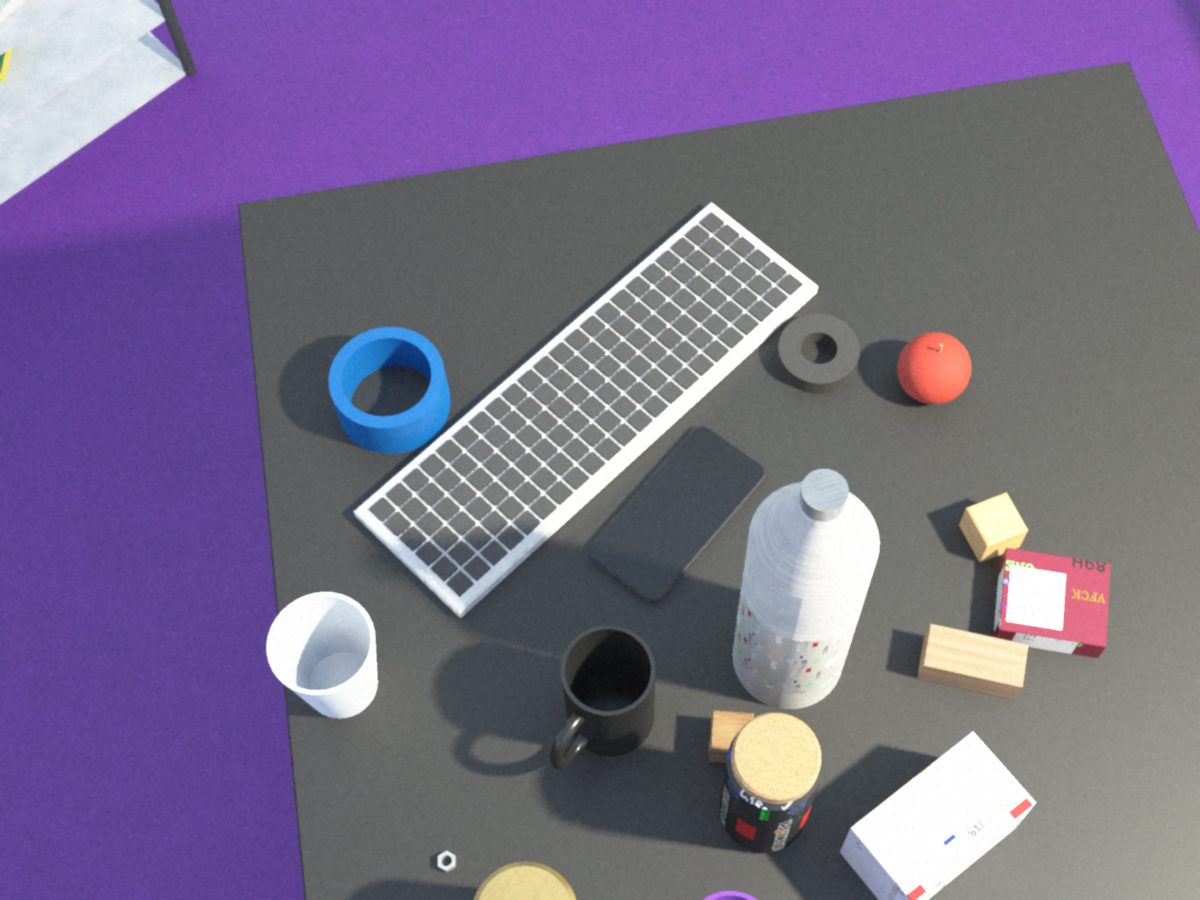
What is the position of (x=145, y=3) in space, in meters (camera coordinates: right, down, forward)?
(-0.718, -0.705, 2.614)

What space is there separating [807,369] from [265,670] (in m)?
1.108

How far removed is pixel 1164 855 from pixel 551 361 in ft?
2.074

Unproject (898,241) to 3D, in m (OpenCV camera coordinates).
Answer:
(0.271, -0.189, 1.502)

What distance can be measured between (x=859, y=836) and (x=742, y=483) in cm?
32.8

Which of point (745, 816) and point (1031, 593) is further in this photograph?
point (1031, 593)

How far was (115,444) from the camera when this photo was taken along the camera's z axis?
2415 millimetres

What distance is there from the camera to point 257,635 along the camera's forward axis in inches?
89.59

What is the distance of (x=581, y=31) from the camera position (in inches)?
107.93

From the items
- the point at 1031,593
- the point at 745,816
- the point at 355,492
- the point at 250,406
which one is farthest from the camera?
the point at 250,406

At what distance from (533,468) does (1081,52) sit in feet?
5.543

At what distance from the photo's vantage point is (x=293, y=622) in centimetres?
126.7

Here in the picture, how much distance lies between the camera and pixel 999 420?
4.649ft

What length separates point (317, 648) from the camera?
4.312 ft

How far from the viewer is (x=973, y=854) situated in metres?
1.185

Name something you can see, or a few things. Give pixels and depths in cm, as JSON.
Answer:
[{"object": "keyboard", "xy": [583, 408], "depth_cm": 141.3}, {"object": "cup", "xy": [326, 653], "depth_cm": 132.7}]

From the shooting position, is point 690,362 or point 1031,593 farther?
point 690,362

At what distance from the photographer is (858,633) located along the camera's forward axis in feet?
4.374
